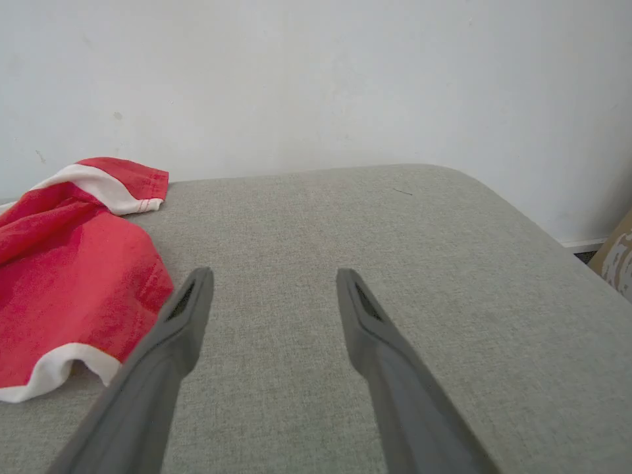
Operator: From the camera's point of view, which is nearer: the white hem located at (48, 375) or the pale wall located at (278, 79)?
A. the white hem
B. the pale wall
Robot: A
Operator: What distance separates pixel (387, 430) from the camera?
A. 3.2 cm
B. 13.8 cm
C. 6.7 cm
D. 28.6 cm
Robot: C
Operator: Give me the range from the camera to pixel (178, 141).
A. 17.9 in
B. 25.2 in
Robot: A
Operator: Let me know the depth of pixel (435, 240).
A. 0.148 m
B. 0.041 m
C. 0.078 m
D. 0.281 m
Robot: D
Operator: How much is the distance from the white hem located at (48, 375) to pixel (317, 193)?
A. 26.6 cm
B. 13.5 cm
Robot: A
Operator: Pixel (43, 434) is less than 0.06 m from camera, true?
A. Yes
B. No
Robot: B
